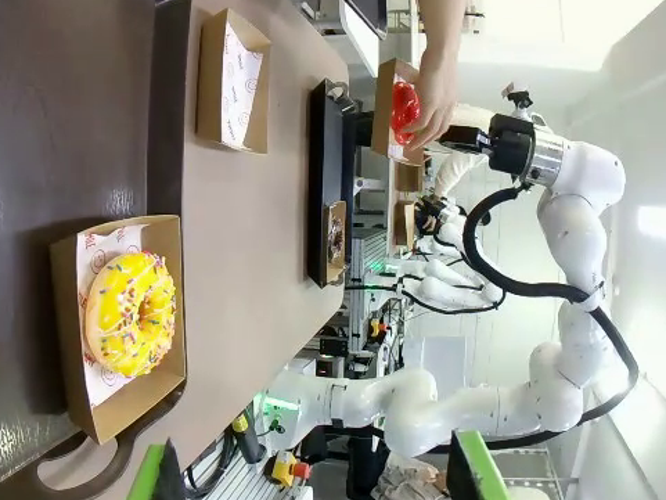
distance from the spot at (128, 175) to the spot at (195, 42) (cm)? Roughly 17.9 centimetres.
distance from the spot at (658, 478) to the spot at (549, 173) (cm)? Roughly 245.9 centimetres.
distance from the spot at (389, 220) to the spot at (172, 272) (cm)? Roughly 213.9 centimetres.
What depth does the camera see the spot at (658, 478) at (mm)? Roughly 2157 millimetres.
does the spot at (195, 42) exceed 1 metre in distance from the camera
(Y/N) N.
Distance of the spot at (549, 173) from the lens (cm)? Roughly 72.2 centimetres.
